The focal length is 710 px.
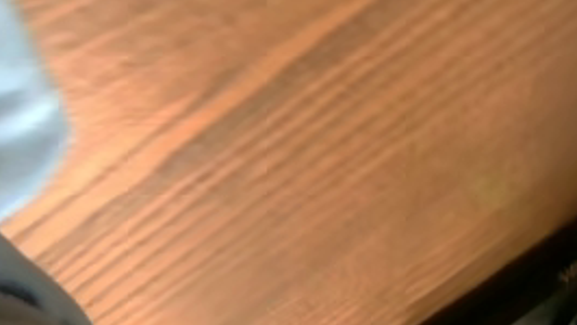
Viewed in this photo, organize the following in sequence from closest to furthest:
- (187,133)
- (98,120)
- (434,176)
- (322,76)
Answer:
(98,120) → (187,133) → (322,76) → (434,176)

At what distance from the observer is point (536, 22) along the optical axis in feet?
0.992

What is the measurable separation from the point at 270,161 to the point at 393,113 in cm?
5.5

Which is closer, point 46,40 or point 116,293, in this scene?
point 46,40

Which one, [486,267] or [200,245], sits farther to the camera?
[486,267]

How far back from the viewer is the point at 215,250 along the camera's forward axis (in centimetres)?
26.0

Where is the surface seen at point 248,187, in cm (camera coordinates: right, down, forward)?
(-1.5, 0.9, 25.3)

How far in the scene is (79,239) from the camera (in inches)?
8.63

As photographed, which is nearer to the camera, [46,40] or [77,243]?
[46,40]

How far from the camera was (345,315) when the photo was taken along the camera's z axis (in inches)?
13.18

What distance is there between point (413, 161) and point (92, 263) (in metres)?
0.140

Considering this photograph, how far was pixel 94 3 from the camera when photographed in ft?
0.597

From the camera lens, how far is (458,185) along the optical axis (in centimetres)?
33.2

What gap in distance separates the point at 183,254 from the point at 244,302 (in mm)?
46

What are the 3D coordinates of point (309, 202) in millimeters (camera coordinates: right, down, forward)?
(6, 15, 278)

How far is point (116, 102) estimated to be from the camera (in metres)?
0.202

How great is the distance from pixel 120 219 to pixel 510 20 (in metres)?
0.168

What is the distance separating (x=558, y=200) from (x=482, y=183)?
0.232ft

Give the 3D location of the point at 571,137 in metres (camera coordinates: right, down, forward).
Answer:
(0.129, -0.011, 0.366)

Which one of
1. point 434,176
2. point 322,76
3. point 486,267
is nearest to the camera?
point 322,76

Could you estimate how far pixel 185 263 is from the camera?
0.833 ft

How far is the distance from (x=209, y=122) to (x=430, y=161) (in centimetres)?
11.7

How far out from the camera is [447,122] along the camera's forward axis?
0.993 feet
